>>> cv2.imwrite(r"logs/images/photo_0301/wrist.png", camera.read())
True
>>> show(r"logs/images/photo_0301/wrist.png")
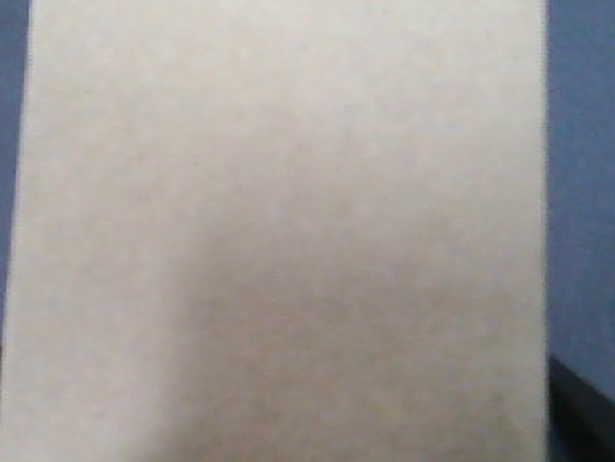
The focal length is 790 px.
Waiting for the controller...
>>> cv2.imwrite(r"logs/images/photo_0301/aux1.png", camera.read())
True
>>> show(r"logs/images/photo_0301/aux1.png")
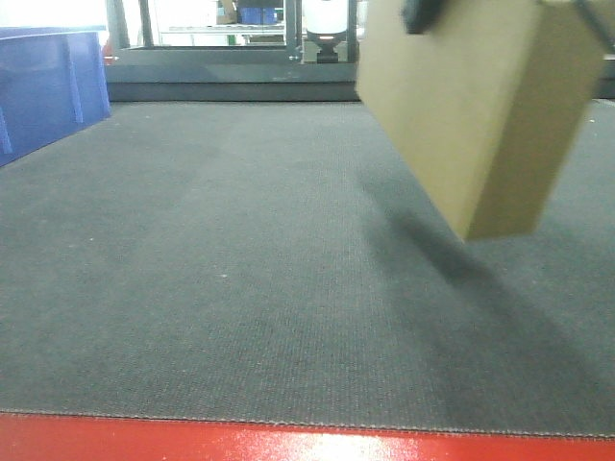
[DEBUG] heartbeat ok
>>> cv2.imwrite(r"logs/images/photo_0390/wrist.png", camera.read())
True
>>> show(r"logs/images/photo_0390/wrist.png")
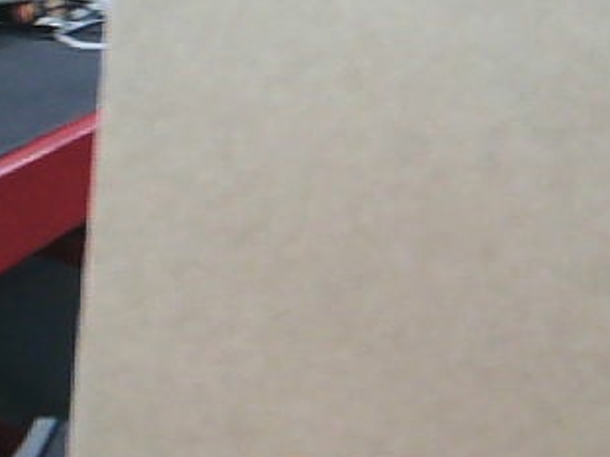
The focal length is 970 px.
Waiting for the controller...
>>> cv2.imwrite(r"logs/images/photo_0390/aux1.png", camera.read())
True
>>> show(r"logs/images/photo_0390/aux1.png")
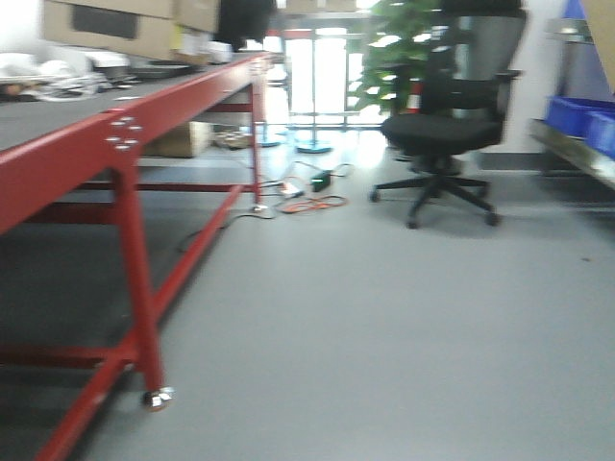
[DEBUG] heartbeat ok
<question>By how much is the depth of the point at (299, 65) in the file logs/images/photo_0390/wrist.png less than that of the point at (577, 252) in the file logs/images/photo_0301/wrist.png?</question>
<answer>25 cm</answer>
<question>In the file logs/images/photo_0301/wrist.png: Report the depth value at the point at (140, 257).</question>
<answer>Approx. 8 cm</answer>
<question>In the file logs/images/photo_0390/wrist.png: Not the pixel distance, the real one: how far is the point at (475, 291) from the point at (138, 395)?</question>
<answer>Approx. 3 cm</answer>
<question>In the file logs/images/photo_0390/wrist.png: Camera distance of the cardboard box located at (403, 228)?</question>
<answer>Approx. 8 cm</answer>
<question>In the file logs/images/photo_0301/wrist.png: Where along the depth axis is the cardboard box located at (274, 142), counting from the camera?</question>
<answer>Approx. 8 cm</answer>
